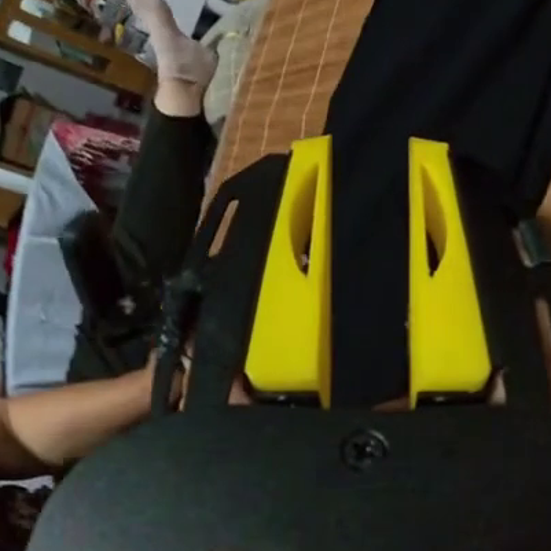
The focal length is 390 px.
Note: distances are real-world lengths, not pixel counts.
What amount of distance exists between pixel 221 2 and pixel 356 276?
8.261 ft

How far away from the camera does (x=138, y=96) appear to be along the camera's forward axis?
13.174 feet

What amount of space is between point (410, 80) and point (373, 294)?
0.157m

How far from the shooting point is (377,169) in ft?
0.861

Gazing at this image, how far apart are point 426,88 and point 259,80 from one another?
0.953ft

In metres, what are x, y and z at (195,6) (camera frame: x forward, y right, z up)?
(2.012, -0.589, 1.598)

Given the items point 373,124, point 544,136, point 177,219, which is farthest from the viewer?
point 177,219

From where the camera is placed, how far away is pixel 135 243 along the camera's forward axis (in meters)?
0.630

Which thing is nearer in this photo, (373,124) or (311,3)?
(373,124)

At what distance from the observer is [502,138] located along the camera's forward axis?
0.184 m

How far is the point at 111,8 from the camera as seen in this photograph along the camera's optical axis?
1915mm

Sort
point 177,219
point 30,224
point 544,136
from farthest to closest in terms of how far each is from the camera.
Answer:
point 30,224 > point 177,219 > point 544,136

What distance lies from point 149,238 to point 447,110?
1.705ft

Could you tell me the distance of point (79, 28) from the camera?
345.8 centimetres

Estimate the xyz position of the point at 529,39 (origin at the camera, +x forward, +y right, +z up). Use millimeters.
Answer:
(162, 148, 134)

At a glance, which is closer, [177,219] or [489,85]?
[489,85]

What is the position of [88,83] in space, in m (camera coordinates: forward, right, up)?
(3.948, -2.297, 2.024)

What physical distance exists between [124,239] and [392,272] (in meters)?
0.518

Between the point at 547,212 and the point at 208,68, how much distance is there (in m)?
0.724

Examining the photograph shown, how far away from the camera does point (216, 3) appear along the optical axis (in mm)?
2069

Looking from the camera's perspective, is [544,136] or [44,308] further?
[44,308]

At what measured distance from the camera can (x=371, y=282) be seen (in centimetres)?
26.3

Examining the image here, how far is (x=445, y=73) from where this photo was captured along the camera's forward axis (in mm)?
215
